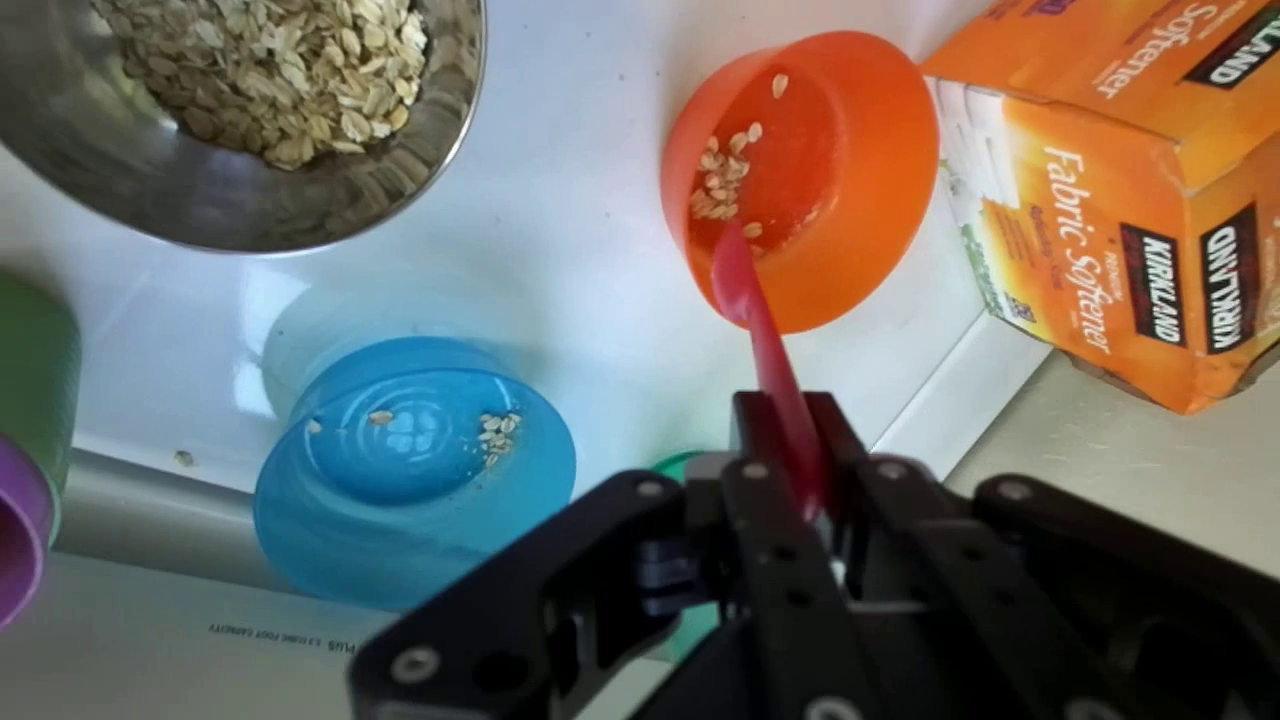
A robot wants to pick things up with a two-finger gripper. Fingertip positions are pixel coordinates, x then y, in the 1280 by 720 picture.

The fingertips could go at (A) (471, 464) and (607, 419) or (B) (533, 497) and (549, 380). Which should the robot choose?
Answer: A

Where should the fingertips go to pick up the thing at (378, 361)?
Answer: [[232, 518], [329, 477]]

